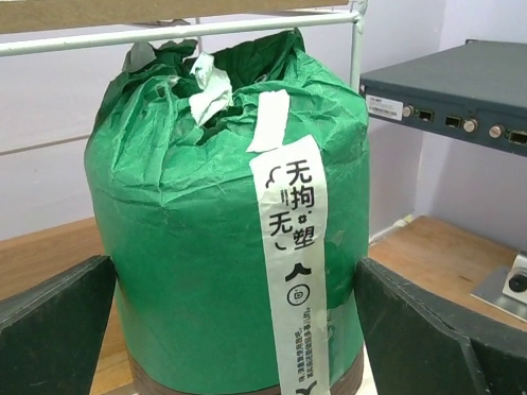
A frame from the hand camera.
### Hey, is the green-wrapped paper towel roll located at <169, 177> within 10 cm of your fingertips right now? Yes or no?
Yes

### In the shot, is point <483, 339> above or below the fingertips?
Below

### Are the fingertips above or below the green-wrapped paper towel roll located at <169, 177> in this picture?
Below

